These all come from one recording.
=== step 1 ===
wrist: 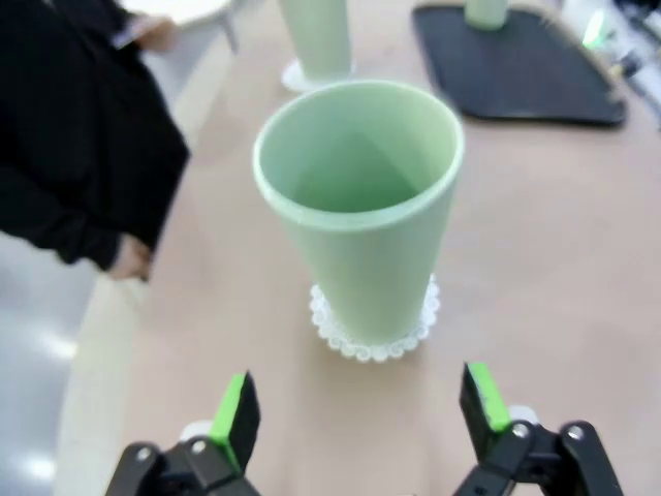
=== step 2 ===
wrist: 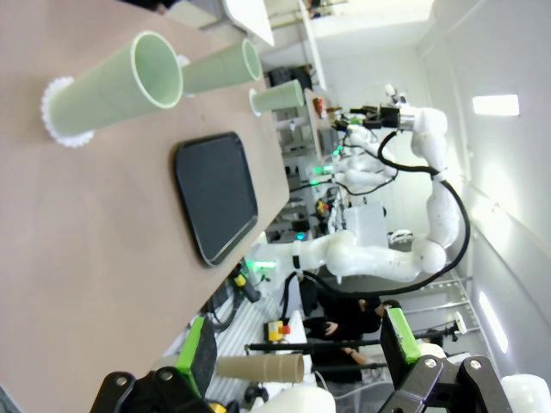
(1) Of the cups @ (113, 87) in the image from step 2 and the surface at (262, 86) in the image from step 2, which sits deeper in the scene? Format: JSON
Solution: {"estimate": "surface at (262, 86) in the image from step 2"}
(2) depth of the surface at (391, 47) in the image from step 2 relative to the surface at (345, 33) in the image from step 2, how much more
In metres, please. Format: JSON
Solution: {"estimate_m": 0.796}
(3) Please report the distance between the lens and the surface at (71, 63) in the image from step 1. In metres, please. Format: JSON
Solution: {"estimate_m": 0.398}
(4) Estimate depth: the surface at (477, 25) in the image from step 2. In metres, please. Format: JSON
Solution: {"estimate_m": 2.408}
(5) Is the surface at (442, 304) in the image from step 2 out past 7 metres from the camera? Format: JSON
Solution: {"estimate": false}
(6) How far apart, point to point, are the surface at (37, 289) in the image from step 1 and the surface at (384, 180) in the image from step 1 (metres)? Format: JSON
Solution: {"estimate_m": 1.768}
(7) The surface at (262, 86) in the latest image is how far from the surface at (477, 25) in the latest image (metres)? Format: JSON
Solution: {"estimate_m": 2.953}
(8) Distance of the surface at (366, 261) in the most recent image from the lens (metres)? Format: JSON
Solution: {"estimate_m": 1.044}
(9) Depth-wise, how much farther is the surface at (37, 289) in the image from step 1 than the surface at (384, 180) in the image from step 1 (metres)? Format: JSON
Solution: {"estimate_m": 1.123}
